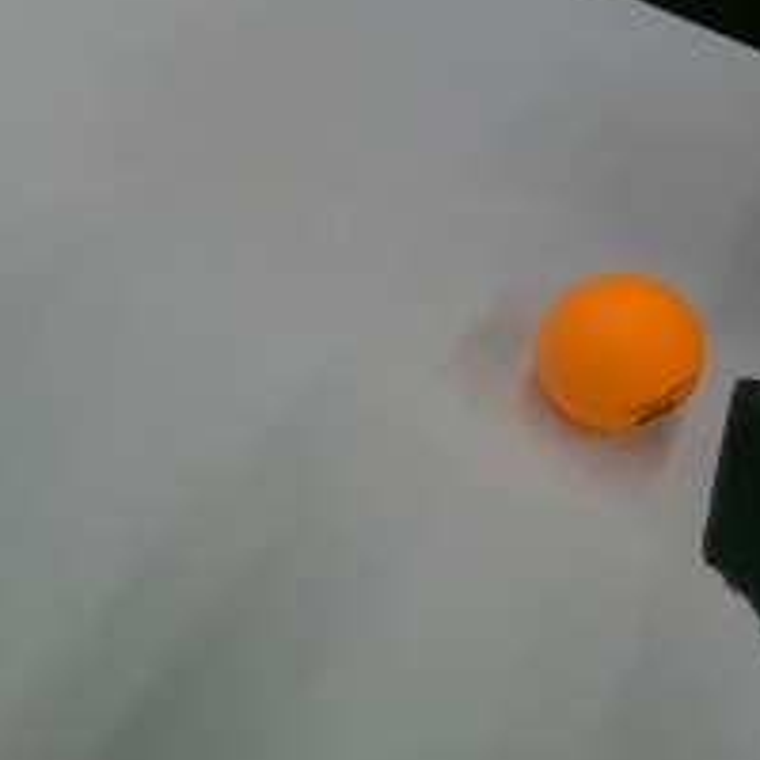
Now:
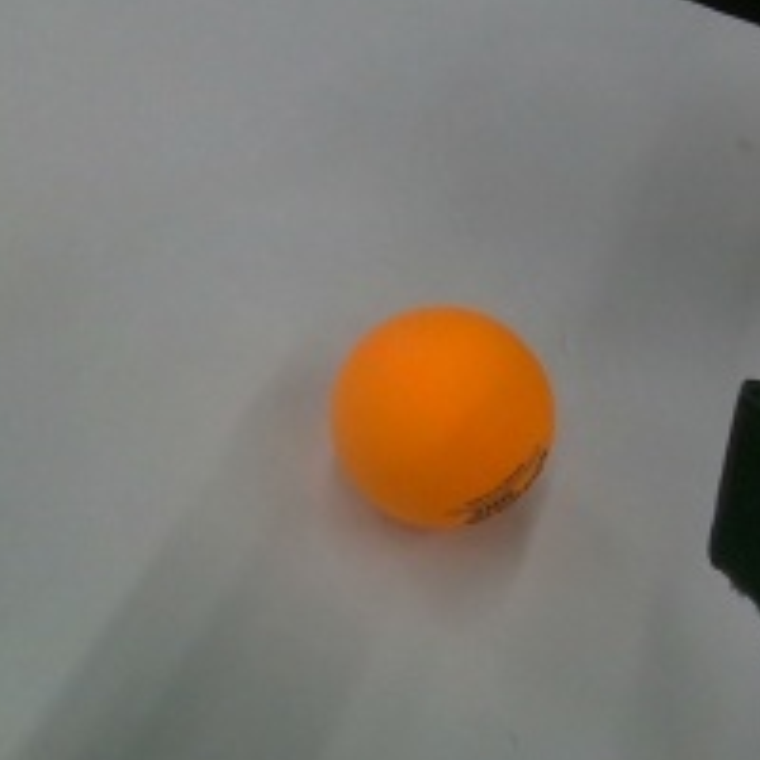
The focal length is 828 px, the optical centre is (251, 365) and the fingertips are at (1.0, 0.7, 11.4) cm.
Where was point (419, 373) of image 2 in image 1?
[610, 312]
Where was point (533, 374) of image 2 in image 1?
[691, 323]
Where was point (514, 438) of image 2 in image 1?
[674, 366]
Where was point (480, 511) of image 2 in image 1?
[647, 414]
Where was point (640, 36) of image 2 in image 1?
[758, 95]
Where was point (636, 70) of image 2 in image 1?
[754, 122]
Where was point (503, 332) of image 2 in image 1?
[670, 293]
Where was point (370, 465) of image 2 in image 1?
[561, 377]
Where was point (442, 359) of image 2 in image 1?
[623, 307]
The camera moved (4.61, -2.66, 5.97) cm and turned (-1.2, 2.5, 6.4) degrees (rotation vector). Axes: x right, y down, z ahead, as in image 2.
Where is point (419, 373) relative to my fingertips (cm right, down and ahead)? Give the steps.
In image 1: (610, 312)
Lens distortion: small
Corrected for the turn = (610, 312) rotated by (1.2, -2.5, -6.4) degrees = (560, 259)
Parallax in x = 560 - 419 = 141 px
Pixels from centre = 560 - 251 = 309 px
Depth = (focal length * move right - pixels from centre * move ahead) / parallax = (828 * 4.61 - 309 * 5.97) / 141 = (3817.08 - 1844.73) / 141 = 1972.35 / 141 = 14.0 cm
Right of the camera = (x - centre x) * depth / focal length = (419 - 251) * 14.0 / 828 = 2.8 cm
Down from the camera = (y - centre y) * depth / focal length = (373 - 365) * 14.0 / 828 = 0.1 cm
Offset = (right, down, depth) - fingertips = (2.8, 0.1, 14.0) - (1.0, 0.7, 11.4) = (1.8, -0.6, 2.6) cm
Between the fingers? no
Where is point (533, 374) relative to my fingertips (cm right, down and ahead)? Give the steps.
In image 1: (691, 323)
Lens distortion: small
Corrected for the turn = (691, 323) rotated by (1.2, -2.5, -6.4) degrees = (638, 261)
Parallax in y = 261 - 374 = -113 px
Pixels from centre = 261 - 365 = -104 px
Depth = (focal length * move down - pixels from centre * move ahead) / parallax = (828 * (-2.66) - (-104) * 5.97) / (-113) = (-2202.48 - (-620.88)) / (-113) = -1581.6 / (-113) = 14.0 cm
Right of the camera = (x - centre x) * depth / focal length = (533 - 251) * 14.0 / 828 = 4.8 cm
Down from the camera = (y - centre y) * depth / focal length = (374 - 365) * 14.0 / 828 = 0.2 cm
Offset = (right, down, depth) - fingertips = (4.8, 0.2, 14.0) - (1.0, 0.7, 11.4) = (3.8, -0.5, 2.6) cm
Between the fingers? no
